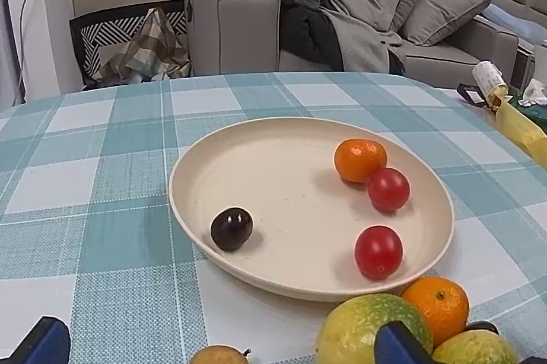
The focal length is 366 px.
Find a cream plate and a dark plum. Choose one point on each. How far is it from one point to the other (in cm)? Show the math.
Cream plate: pixel (290, 176), depth: about 32.6 cm
Dark plum: pixel (232, 229), depth: about 24.8 cm
Offset in the image plane: about 7.1 cm
Depth offset = 32.6 - 24.8 = 7.8 cm
Total distance = sqrt(offset in the image plane^2 + depth offset^2) = sqrt(7.1^2 + 7.8^2) = 10.5 cm
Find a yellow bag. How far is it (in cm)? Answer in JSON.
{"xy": [527, 128], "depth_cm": 53.2}
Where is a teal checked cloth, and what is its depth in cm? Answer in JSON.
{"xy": [88, 211], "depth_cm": 30.3}
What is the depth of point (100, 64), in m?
1.738
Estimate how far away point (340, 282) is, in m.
0.231
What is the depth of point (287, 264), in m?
0.247
